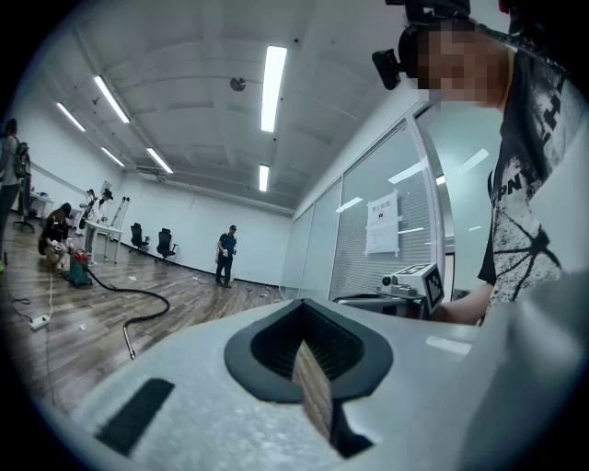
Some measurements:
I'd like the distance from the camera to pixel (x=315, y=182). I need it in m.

3.14 meters

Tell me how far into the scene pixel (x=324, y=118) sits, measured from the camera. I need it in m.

2.11 meters

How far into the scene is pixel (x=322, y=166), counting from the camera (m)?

2.86 meters

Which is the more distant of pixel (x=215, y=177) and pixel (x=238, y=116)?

pixel (x=215, y=177)

